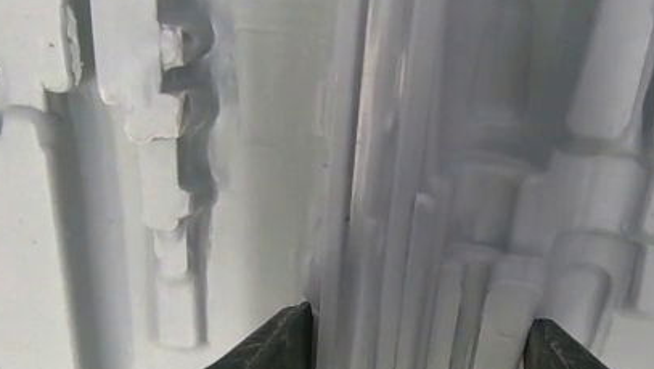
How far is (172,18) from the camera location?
0.438 feet

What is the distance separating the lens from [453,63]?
0.130 meters

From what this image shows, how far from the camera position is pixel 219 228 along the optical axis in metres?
0.151

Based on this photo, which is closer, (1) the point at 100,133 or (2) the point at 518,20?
(2) the point at 518,20

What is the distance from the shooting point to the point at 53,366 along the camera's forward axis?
161 mm

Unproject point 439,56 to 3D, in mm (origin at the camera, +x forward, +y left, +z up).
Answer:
(126, -21, 23)

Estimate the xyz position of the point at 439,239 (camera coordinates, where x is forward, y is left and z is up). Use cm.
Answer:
(14.0, -2.3, -1.1)

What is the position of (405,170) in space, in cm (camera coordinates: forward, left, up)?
(13.1, -1.5, 0.2)

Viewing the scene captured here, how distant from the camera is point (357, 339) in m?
0.145

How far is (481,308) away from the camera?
0.144 meters

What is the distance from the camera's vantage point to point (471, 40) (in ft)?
0.421

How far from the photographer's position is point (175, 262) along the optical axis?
15.2 centimetres

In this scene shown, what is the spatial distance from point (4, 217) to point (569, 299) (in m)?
0.117

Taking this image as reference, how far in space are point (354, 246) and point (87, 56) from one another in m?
0.063

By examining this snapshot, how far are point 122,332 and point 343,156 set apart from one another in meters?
0.070

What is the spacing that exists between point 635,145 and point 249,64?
0.075 meters

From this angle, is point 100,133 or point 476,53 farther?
point 100,133

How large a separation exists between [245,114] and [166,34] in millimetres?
20

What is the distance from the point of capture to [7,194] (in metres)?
0.150

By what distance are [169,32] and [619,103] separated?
82mm
